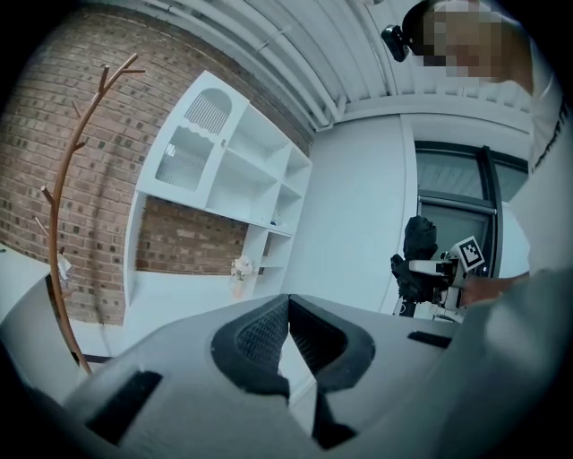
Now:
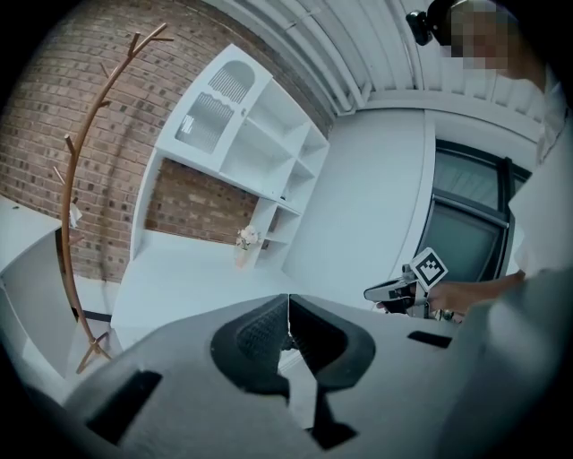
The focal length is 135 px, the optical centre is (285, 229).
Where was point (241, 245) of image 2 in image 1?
[236, 275]
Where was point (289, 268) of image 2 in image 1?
[288, 289]
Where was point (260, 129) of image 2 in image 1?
[243, 158]
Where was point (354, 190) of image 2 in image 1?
[341, 204]
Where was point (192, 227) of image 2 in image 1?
[183, 262]
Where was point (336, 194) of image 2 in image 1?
[324, 209]
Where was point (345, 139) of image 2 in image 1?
[326, 154]
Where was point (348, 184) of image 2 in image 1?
[335, 198]
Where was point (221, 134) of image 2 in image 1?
[203, 167]
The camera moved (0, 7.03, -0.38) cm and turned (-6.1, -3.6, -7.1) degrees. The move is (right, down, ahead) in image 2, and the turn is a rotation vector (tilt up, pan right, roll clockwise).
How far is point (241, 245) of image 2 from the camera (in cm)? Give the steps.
In image 1: (236, 275)
Lens distortion: small
Without the rotation = (236, 275) rotated by (6.1, 3.6, 7.1) degrees = (242, 253)
Disparity in y = 253 - 245 = 8 px, too small to triangulate
Depth by eye ≈ 85.9 cm
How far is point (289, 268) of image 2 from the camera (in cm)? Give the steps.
In image 1: (288, 289)
Lens distortion: small
Without the rotation = (288, 289) rotated by (6.1, 3.6, 7.1) degrees = (290, 273)
Disparity in y = 273 - 268 = 5 px, too small to triangulate
Depth by eye ≈ 140.0 cm
